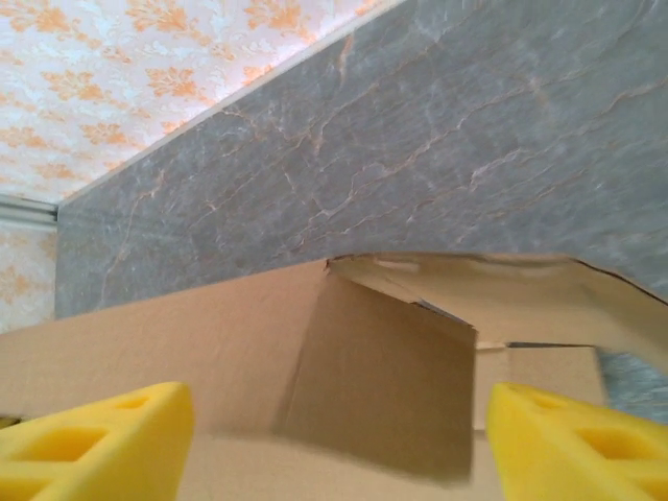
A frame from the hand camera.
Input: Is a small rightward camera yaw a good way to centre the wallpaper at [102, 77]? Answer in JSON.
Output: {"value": "no"}
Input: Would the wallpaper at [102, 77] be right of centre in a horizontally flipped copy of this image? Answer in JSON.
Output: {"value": "yes"}
